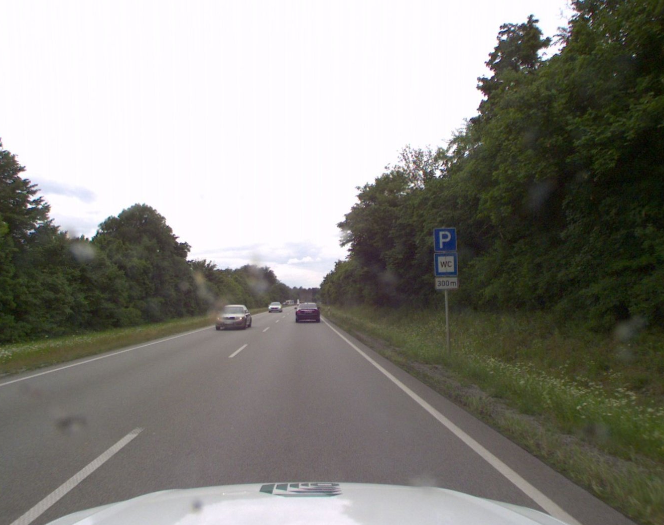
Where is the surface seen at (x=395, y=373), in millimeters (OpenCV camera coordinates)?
(1286, 2303, 10142)

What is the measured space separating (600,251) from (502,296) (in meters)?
5.52

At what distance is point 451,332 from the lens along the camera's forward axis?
65.2 ft

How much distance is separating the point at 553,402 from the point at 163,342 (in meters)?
15.7

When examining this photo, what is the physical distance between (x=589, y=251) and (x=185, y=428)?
11.5 m

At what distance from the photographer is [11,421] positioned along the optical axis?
601 centimetres

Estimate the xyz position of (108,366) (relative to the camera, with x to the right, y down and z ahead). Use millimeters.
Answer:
(-5634, 2575, 11619)

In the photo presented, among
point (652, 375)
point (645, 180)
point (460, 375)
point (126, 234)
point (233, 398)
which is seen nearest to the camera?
point (233, 398)

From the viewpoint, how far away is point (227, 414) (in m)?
6.48

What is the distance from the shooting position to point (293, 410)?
673 centimetres

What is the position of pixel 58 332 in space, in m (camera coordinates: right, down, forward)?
(-17.54, 4.42, 29.52)

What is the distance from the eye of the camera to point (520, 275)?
16.2 m

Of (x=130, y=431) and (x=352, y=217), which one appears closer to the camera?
(x=130, y=431)

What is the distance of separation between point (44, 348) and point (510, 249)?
1717 centimetres

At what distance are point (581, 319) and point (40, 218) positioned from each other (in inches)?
1292

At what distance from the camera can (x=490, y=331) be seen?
647 inches

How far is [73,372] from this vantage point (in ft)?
34.8

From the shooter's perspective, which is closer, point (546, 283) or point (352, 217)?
point (546, 283)

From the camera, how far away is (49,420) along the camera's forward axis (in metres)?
6.08

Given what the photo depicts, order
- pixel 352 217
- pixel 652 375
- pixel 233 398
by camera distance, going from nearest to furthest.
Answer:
1. pixel 233 398
2. pixel 652 375
3. pixel 352 217

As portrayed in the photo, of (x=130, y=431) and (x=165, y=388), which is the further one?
(x=165, y=388)

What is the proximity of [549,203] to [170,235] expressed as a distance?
6063cm

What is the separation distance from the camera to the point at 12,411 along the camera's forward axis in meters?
6.69
